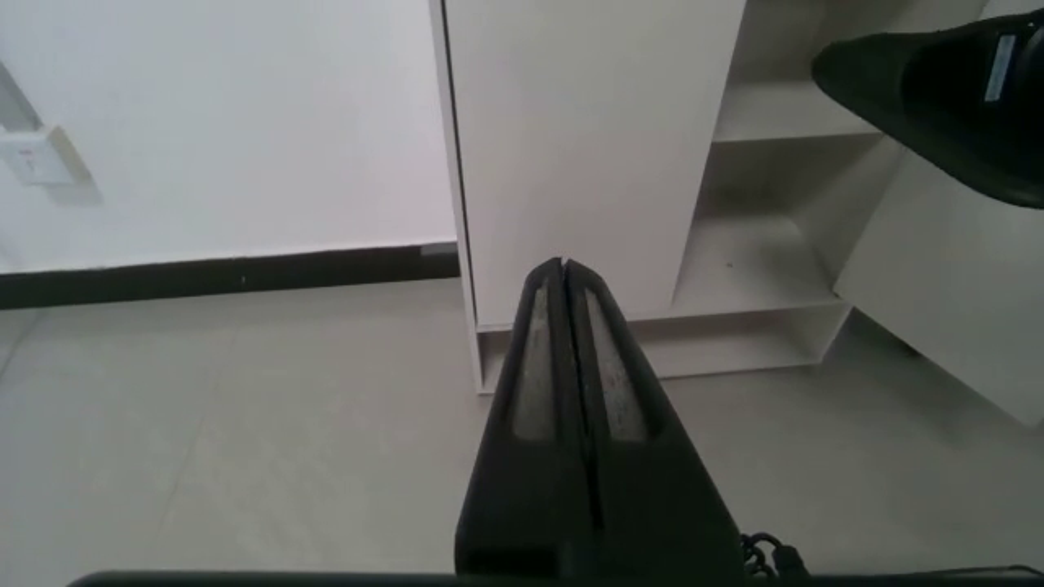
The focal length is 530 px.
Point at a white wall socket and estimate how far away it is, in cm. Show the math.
Pixel: (38, 152)
Edges: (44, 127), (44, 185)
Apparent size = 185 − 127 = 58 px
Physical size ≈ 8.5 cm
Depth = focal length × physical size ÷ apparent size = 530 × 8.5 ÷ 58 = 77.7 cm
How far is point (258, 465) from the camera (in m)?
0.728
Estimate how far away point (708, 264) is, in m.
0.791
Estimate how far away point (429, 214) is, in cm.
90.5
